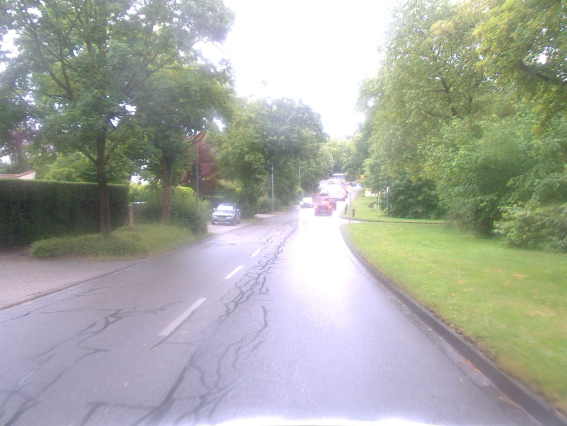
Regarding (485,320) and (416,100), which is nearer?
(485,320)

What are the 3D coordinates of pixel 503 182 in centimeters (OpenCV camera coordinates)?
(915, -120, 2344)

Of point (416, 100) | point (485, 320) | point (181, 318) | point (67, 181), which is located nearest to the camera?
point (485, 320)

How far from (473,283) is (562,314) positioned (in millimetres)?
3350

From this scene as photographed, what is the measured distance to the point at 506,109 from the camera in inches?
1167

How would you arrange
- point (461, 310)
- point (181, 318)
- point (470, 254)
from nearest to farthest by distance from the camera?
point (461, 310) → point (181, 318) → point (470, 254)

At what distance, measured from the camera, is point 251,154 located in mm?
47653

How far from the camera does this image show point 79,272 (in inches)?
607

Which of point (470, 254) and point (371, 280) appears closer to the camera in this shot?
point (371, 280)

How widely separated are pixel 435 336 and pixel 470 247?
42.8ft

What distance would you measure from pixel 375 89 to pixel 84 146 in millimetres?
24819

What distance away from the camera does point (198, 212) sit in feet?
94.5

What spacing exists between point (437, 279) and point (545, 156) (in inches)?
470

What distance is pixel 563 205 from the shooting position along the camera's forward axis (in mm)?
17891

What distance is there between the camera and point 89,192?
26837mm

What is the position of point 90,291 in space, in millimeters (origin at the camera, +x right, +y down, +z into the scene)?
(-4078, 1577, 12255)

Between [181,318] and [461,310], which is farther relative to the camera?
[181,318]

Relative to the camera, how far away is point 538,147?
19.8m

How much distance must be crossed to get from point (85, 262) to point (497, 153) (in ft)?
51.3

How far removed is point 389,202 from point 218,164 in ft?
57.8

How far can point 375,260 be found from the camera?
1584 centimetres

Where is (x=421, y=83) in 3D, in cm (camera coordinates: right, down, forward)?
(831, -739, 3406)

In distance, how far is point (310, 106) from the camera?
49.2 metres
